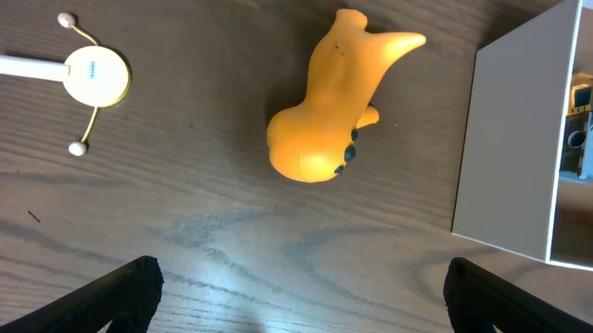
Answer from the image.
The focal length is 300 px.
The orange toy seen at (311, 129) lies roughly 135 millimeters from the fingertips.
